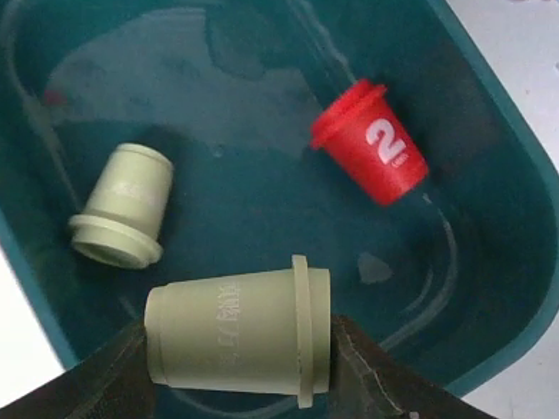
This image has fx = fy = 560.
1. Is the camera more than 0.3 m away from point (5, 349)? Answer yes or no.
no
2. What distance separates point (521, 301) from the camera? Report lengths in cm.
18.4 cm
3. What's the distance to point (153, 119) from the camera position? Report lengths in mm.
245 mm
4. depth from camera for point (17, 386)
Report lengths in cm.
21.5 cm
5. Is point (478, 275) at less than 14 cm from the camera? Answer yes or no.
no
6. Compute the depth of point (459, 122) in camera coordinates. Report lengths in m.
0.207 m
